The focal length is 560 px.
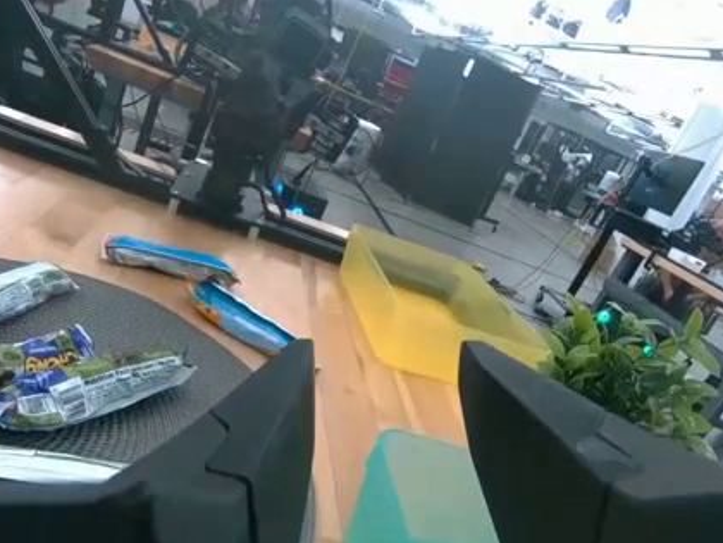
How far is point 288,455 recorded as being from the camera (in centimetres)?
7.4

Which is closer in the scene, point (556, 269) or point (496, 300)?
point (496, 300)

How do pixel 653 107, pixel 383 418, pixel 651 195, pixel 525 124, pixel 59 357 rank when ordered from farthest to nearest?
pixel 525 124 > pixel 653 107 > pixel 651 195 > pixel 383 418 > pixel 59 357

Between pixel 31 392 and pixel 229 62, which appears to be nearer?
pixel 31 392

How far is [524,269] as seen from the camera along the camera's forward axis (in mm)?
4879

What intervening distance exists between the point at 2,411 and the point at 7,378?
0.097 ft

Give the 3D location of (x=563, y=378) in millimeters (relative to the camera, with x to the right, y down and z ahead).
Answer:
(158, 83, 439)

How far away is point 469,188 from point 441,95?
0.892 metres

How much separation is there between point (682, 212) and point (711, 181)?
11.28 inches

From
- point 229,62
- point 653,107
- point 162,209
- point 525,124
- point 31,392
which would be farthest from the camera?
point 525,124

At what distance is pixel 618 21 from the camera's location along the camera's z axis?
4.688m

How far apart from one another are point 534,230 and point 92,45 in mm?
4248

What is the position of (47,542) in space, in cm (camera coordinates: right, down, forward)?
(-2.0, 1.7, 3.4)

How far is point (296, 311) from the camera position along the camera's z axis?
0.583 metres

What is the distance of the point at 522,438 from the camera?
0.258 feet

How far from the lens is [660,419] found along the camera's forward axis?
1.362 ft

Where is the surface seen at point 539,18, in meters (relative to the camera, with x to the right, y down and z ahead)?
(1.549, -2.205, 4.918)

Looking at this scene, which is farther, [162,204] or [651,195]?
[651,195]

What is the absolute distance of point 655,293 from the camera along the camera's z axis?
137.01 inches

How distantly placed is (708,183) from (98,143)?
379.2 centimetres

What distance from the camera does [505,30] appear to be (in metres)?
4.996

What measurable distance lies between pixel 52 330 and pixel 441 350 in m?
0.343

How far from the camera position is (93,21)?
77.23 inches
